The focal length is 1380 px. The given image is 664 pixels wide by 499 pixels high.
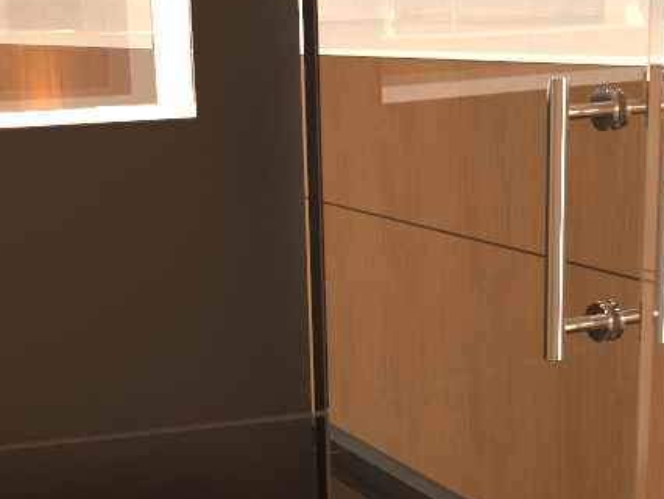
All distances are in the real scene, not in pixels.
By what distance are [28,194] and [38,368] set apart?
0.29 m

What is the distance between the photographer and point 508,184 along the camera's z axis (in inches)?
69.9

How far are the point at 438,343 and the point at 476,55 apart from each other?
1.35 feet

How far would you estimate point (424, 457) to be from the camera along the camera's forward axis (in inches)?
80.2

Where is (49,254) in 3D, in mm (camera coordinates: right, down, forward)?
(-457, 9, 2224)

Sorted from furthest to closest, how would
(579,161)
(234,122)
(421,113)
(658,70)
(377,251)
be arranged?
(234,122)
(377,251)
(421,113)
(579,161)
(658,70)

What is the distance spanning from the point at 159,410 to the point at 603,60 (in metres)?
1.06

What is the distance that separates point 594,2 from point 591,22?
0.07 feet

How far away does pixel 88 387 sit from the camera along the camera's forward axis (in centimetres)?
227

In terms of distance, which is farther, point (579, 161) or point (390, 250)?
point (390, 250)

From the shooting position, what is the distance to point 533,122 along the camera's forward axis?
1.71 m

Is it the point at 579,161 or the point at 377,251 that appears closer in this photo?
the point at 579,161

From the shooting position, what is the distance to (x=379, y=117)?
2062mm

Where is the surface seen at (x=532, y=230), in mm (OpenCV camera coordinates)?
(248, -23, 1737)

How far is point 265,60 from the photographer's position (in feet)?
7.46

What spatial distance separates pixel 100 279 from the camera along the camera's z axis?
2253mm

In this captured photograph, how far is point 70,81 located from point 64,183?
16 cm

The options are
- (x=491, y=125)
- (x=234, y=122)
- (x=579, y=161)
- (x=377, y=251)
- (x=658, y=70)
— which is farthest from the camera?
(x=234, y=122)

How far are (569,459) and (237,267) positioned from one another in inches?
31.1

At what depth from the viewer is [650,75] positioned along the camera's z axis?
1.52m

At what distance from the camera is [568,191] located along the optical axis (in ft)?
5.46

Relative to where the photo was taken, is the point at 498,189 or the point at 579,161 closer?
the point at 579,161

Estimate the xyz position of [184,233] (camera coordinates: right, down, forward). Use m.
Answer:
(-0.24, -0.03, 2.28)
